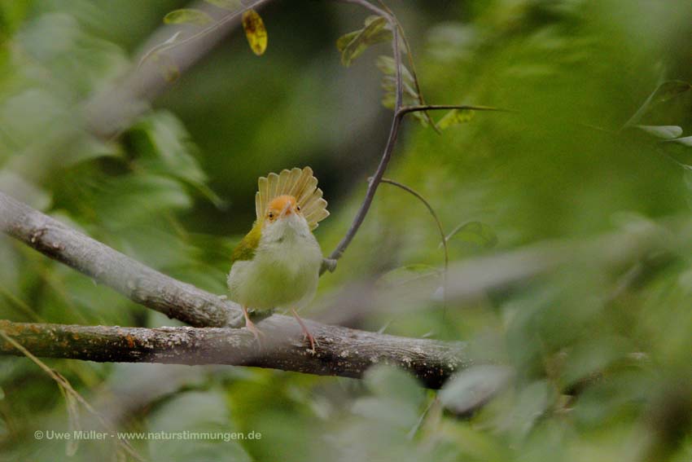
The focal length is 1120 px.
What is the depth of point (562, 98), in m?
0.29
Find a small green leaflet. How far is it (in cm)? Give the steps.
Position in the image: (363, 38)
Opposite edges: (341, 54), (387, 22)
Apparent size = sqrt((387 - 341)^2 + (54 - 22)^2) = 56 px
Physical size ≈ 2.6 cm
Depth = focal length * physical size / apparent size = 1120 * 2.6 / 56 = 52.0 cm
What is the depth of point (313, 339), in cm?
57.2
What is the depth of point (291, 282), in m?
0.57
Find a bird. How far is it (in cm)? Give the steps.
Position in the image: (281, 248)
Opposite edges: (260, 345), (297, 169)
Apparent size = sqrt((297 - 260)^2 + (345 - 169)^2) = 180 px
Physical size ≈ 9.4 cm
Depth = focal length * physical size / apparent size = 1120 * 9.4 / 180 = 58.5 cm
